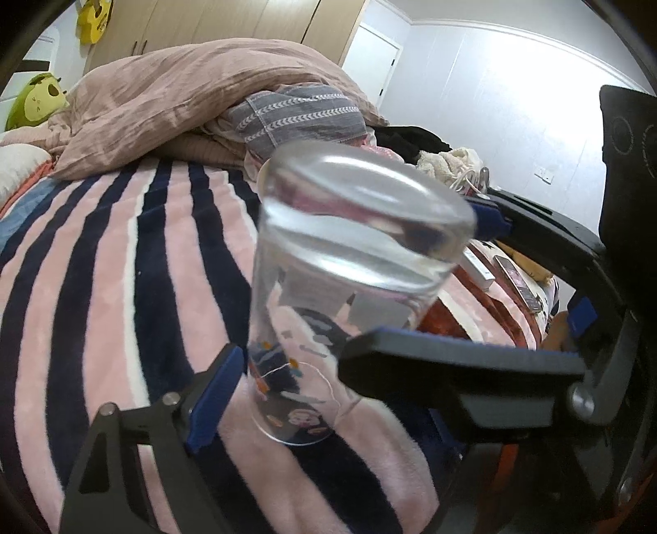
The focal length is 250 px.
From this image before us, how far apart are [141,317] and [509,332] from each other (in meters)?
0.38

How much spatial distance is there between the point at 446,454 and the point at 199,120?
59.1 cm

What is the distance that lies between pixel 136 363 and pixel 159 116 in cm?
43.5

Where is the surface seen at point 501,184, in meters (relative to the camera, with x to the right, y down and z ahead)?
(1.533, -0.820, 1.724)

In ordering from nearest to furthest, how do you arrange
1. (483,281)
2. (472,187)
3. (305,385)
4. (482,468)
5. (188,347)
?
(482,468) < (305,385) < (188,347) < (483,281) < (472,187)

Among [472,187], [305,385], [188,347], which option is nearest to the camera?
[305,385]

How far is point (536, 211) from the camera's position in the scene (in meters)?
0.10

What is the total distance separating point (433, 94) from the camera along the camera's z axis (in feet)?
6.62

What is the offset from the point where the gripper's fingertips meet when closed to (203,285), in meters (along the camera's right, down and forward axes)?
(-0.099, -0.028, 0.055)

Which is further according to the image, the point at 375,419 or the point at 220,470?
the point at 375,419

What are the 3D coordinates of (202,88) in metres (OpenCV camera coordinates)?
(-0.235, -0.355, 0.332)

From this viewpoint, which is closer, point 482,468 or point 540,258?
point 482,468

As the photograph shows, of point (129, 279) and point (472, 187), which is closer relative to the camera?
point (129, 279)

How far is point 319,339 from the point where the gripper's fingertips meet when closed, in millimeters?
68

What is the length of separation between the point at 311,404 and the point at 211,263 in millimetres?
168

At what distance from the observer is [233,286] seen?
0.651 feet

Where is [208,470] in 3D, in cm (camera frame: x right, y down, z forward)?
(-5.9, 9.5, 8.7)

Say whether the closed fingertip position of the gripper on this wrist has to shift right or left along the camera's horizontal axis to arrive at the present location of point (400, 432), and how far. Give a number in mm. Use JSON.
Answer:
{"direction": "right", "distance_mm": 47}

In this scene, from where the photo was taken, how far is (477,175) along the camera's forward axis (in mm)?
539

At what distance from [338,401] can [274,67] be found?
1.849 ft

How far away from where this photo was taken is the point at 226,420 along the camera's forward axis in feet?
0.37

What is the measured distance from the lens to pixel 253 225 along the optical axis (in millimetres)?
279

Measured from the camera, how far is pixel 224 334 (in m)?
0.16

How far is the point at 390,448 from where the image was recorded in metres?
0.13

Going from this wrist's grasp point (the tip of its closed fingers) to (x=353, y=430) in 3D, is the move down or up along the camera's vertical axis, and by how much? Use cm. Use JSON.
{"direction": "down", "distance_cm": 5.8}

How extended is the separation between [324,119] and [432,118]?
2.49 meters

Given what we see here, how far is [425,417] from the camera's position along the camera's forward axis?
0.15 metres
